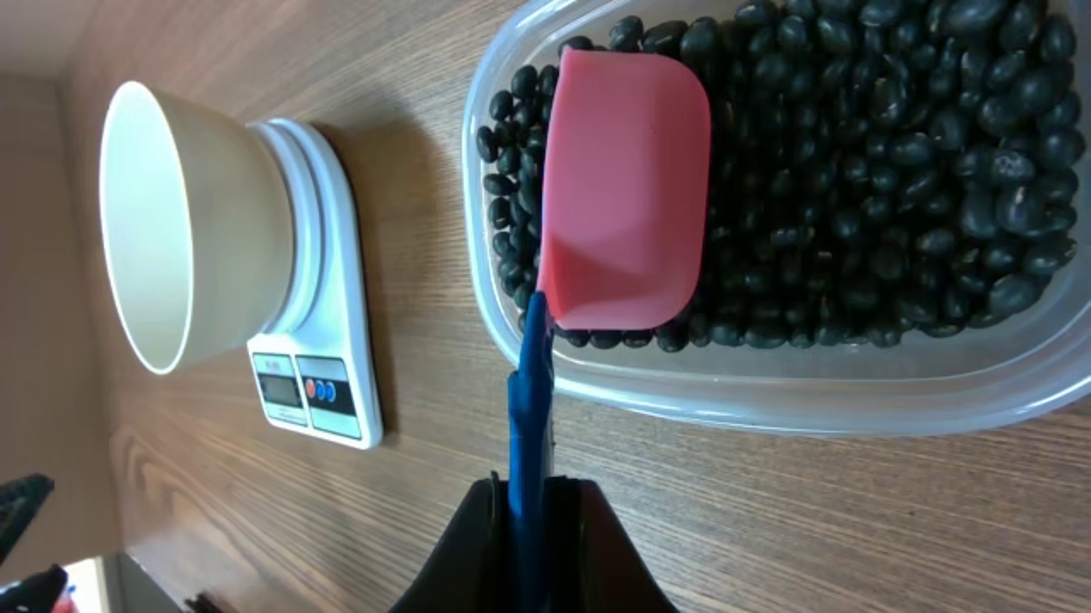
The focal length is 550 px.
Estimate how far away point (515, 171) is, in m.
0.168
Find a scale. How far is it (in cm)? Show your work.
Position in the image: (309, 349)
Endpoints: (282, 120), (321, 438)
Size in the image = √((321 - 282)² + (438 - 120)²) = 320 px
Real size ≈ 21.4 cm
Distance from the camera = focal length · real size / size in the image = 550 · 21.4 / 320 = 36.8 cm
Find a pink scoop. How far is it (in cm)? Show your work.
Position in the image: (631, 126)
Endpoints: (616, 327), (634, 55)
Size in the image = √((634 - 616)² + (327 - 55)²) = 273 px
Real size ≈ 6.5 cm
Distance from the camera = focal length · real size / size in the image = 550 · 6.5 / 273 = 13.1 cm
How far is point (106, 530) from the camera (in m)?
0.933
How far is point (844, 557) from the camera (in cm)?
18.6
